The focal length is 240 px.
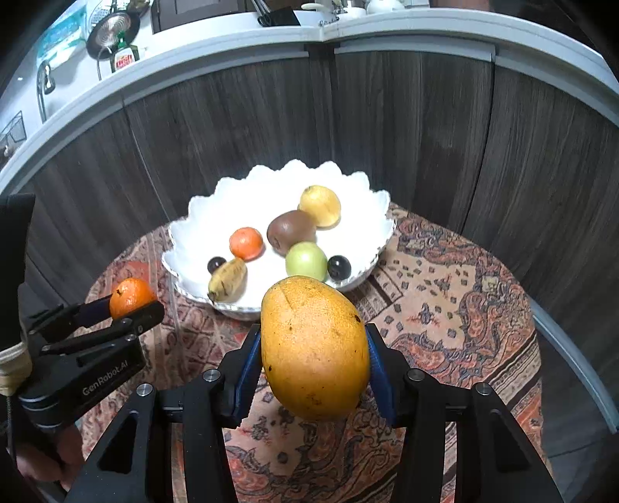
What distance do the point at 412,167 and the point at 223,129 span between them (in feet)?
1.256

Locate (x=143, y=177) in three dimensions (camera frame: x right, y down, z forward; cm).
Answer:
(-34.3, -18.1, 37.0)

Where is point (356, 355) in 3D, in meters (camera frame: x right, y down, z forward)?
(0.017, 0.036, 0.090)

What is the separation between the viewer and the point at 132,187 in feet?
1.200

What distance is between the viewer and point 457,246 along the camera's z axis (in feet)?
0.962

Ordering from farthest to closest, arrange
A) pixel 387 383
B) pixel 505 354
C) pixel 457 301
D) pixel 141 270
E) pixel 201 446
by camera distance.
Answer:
pixel 141 270
pixel 457 301
pixel 505 354
pixel 387 383
pixel 201 446

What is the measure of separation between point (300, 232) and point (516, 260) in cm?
33.7

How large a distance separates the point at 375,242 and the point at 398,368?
192 mm

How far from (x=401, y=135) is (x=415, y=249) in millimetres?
228

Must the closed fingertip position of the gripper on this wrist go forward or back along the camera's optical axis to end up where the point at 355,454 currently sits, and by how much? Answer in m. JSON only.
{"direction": "forward", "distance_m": 0.019}

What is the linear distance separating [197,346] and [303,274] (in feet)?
0.472

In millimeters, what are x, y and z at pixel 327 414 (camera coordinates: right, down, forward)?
(6, 61, 84)

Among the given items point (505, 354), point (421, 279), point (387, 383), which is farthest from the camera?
point (421, 279)

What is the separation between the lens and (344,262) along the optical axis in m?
0.246

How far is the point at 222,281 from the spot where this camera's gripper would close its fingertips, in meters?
0.129

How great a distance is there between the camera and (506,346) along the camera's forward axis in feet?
0.608

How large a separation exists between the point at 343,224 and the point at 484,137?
0.825 ft

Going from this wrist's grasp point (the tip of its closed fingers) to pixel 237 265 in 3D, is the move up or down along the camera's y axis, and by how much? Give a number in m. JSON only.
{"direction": "up", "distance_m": 0.037}

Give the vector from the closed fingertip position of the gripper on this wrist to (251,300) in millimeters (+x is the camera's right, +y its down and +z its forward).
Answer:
(-71, 3, 134)

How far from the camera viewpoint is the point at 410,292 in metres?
0.251

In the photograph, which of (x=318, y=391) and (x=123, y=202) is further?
(x=123, y=202)

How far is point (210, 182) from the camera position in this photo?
18.36 inches

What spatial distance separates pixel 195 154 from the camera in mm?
409

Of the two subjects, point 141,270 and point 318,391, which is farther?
point 141,270

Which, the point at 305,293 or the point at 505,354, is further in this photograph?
the point at 505,354

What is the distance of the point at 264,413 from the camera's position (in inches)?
7.16

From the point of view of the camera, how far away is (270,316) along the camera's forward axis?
0.105 m
